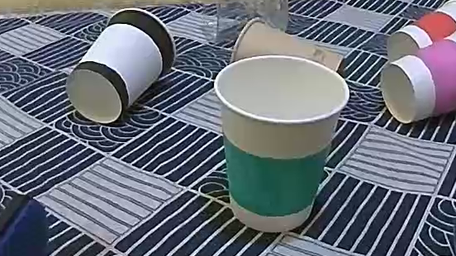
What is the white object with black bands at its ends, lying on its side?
It is a disposable cup that has been tipped over.
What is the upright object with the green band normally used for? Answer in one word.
Drinking
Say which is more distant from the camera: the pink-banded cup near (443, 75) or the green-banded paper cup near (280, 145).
pink-banded cup
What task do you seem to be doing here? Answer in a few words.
Picking up or arranging cups
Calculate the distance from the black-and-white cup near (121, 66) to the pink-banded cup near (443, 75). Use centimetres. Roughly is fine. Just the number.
27
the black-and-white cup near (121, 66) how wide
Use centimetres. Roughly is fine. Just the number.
6
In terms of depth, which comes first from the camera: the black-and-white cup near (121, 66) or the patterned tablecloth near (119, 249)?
patterned tablecloth
